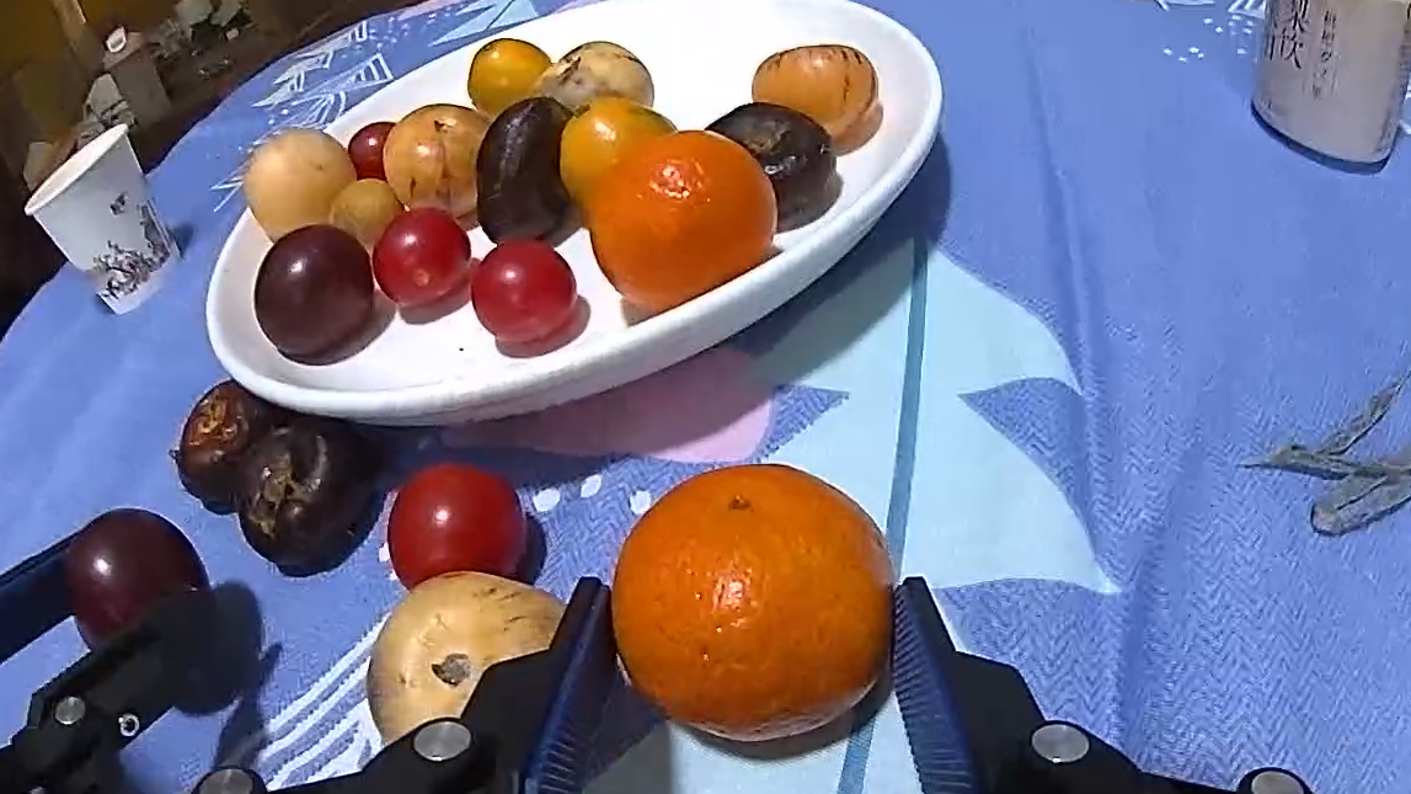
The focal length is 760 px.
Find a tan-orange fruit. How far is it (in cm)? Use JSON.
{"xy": [753, 581], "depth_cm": 10.6}
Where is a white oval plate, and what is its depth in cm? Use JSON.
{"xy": [705, 37], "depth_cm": 29.8}
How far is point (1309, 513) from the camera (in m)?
0.130
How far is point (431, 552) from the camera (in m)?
0.141
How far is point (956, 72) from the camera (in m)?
0.285
